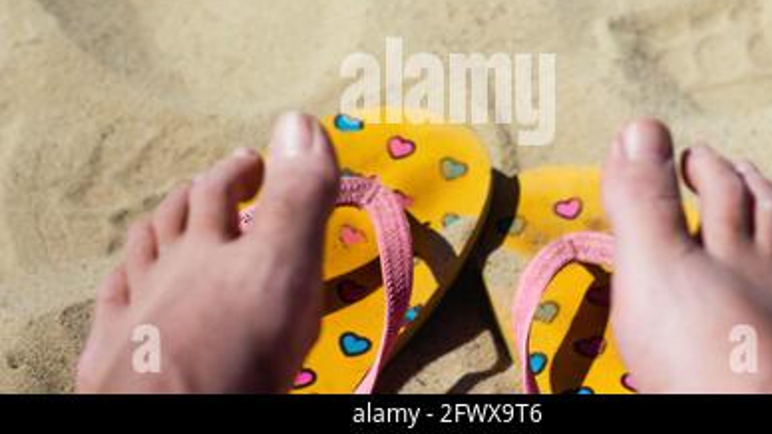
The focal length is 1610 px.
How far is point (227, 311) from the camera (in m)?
0.601
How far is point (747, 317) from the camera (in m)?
0.596
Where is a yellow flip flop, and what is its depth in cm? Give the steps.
Position in the image: (390, 239)
Opposite edges: (337, 393), (432, 116)
Size in pixels = sqrt((432 - 337)^2 + (393 - 116)^2) = 293 px
Real size ≈ 13.2 cm
Depth = focal length * real size / size in pixels = 1610 * 13.2 / 293 = 72.5 cm
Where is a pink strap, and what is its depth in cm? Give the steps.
Position in the image: (388, 257)
Opposite edges: (365, 178), (373, 389)
Size in pixels = sqrt((373 - 365)^2 + (389 - 178)^2) = 211 px
Real size ≈ 9.3 cm
Depth = focal length * real size / size in pixels = 1610 * 9.3 / 211 = 71.0 cm
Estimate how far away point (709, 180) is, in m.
0.640
